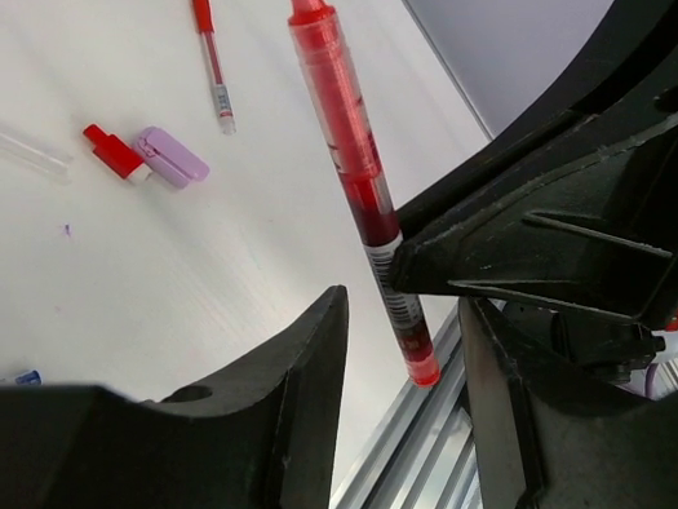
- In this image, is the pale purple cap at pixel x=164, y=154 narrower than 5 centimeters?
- yes
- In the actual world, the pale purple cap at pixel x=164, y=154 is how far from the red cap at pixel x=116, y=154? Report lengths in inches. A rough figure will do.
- 1 inch
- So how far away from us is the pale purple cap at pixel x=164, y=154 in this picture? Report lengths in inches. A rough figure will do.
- 12 inches or so.
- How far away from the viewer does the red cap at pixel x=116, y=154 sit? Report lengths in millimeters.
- Estimated at 294 millimeters.
